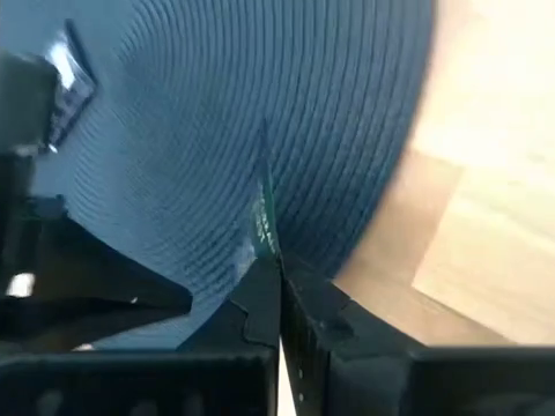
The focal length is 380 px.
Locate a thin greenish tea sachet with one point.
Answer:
[266,220]

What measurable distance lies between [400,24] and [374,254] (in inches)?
3.38

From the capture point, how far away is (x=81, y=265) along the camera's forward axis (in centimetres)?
14.8

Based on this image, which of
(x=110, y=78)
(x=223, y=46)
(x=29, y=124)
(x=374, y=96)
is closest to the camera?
(x=29, y=124)

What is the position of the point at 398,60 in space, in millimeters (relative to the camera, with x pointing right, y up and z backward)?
(44, 54, -142)

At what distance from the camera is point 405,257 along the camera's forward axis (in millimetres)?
144

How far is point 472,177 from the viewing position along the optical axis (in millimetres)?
131

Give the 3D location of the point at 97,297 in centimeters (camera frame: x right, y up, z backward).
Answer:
(-7.7, -3.8, -15.5)

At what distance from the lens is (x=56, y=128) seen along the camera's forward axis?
0.901 feet

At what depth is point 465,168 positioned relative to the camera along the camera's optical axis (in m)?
0.132

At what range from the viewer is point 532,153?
122 millimetres

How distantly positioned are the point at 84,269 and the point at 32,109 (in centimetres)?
6.7

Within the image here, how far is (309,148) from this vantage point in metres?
0.162

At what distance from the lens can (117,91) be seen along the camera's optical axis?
23.2 centimetres

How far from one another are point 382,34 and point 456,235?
0.258 ft

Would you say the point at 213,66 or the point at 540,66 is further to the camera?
the point at 213,66

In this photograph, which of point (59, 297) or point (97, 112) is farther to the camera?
point (97, 112)
